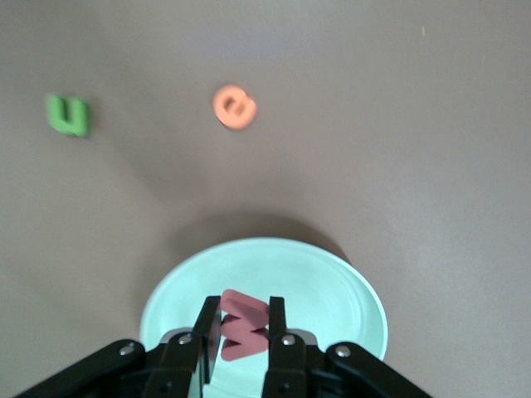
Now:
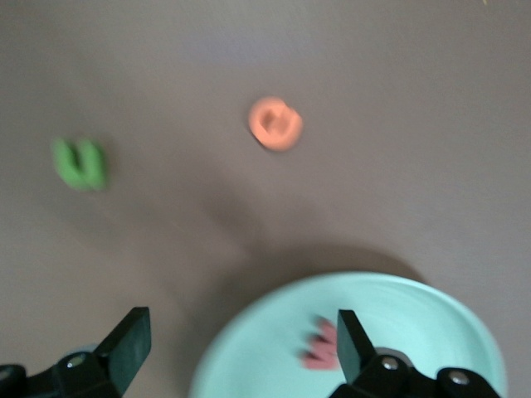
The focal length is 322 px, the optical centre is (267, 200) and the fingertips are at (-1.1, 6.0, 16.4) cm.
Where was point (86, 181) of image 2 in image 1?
[70, 128]
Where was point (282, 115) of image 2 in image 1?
[241, 101]
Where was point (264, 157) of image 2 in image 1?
[219, 132]
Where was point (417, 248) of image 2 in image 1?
[339, 224]
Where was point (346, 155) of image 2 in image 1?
[290, 141]
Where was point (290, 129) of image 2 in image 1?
[245, 113]
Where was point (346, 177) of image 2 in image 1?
[287, 159]
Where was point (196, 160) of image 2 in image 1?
[163, 127]
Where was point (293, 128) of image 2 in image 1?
[247, 113]
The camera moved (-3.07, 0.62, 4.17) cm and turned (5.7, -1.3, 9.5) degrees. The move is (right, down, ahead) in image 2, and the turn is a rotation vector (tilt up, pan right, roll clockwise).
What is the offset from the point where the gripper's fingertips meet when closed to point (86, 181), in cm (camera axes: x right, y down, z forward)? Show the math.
In image 1: (70, 128)
Lens distortion: small
Corrected for the turn = (70, 128) rotated by (-5.7, 1.3, -9.5) degrees = (76, 193)
Disparity in y = 193 − 181 = 12 px
Pixels from centre = 193 − 200 = -7 px
Depth = (focal length × move down − pixels from centre × move ahead) ÷ disparity = (322 × 0.62 − (-7) × 4.17) ÷ 12 = (199.64 − (-29.19)) ÷ 12 = 228.83 ÷ 12 = 19.1 cm
Right of the camera = (x − centre x) × depth ÷ focal length = (86 − 267) × 19.1 ÷ 322 = -10.7 cm
Down from the camera = (y − centre y) × depth ÷ focal length = (181 − 200) × 19.1 ÷ 322 = -1.1 cm
From the fingertips = (right, down, depth) − fingertips = (-10.7, -1.1, 19.1) − (-1.1, 6.0, 16.4) = (-9.6, -7.1, 2.7) cm
Would the fingertips close on that exact spot? no
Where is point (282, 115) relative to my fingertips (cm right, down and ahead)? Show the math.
In image 1: (241, 101)
Lens distortion: small
Corrected for the turn = (241, 101) rotated by (-5.7, 1.3, -9.5) degrees = (236, 140)
Disparity in x = 236 − 282 = -46 px
Pixels from centre = 236 − 267 = -31 px
Depth = (focal length × move right − pixels from centre × move ahead) ÷ disparity = (322 × (-3.07) − (-31) × 4.17) ÷ (-46) = (-988.54 − (-129.27)) ÷ (-46) = -859.27 ÷ (-46) = 18.7 cm
Right of the camera = (x − centre x) × depth ÷ focal length = (282 − 267) × 18.7 ÷ 322 = 0.9 cm
Down from the camera = (y − centre y) × depth ÷ focal length = (115 − 200) × 18.7 ÷ 322 = -4.9 cm
From the fingertips = (right, down, depth) − fingertips = (0.9, -4.9, 18.7) − (-1.1, 6.0, 16.4) = (2.0, -10.9, 2.3) cm
Would the fingertips close on that exact spot? no
